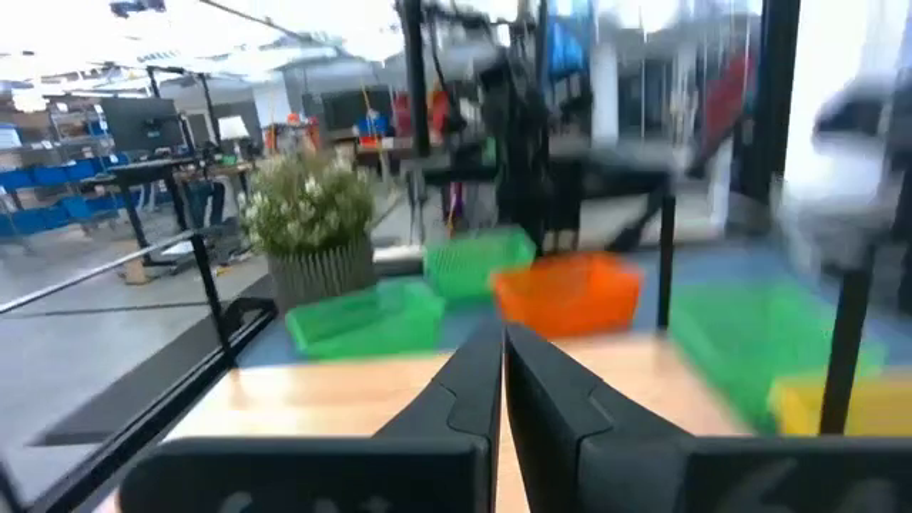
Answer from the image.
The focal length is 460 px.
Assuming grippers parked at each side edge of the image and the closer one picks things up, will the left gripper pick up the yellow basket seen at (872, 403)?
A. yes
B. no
B
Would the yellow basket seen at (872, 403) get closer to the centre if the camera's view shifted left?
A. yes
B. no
B
